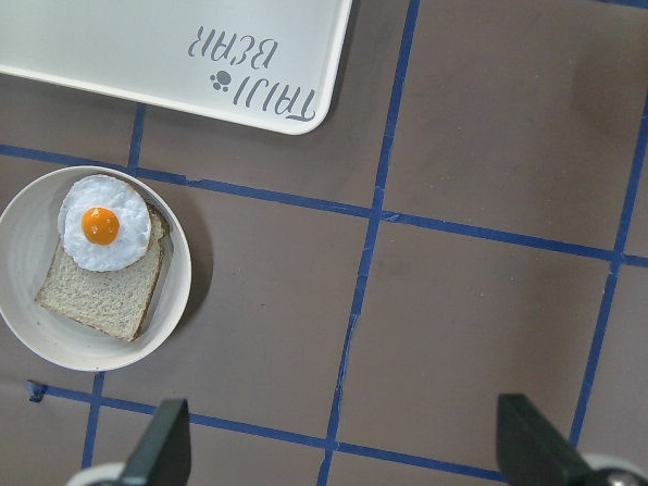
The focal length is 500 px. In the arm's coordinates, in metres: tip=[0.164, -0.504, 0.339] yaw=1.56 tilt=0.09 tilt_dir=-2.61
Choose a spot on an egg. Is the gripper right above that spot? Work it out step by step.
Egg: pixel (102, 214)
Where the gripper would land: (332, 279)
Gap right in the picture: about -0.214 m
Gap up in the picture: about 0.067 m
Picture right, in the arm's axes = (cos(yaw), sin(yaw)) = (cos(1.56), sin(1.56)) = (0.011, 1.000)
Picture up, in the arm's axes = (-sin(yaw), cos(yaw)) = (-1.000, 0.011)
Move = gap right * picture right + gap up * picture up = -0.214 * (0.011, 1.000) + 0.067 * (-1.000, 0.011) = (-0.069, -0.213) m
Goal = tip + move = (0.164, -0.504) + (-0.069, -0.213) = (0.095, -0.717) m
Distance to move = sqrt((-0.069)^2 + (-0.213)^2) = 0.224 m
Lined up (within 0.02 m)? 0.224 >= 0.02, so no
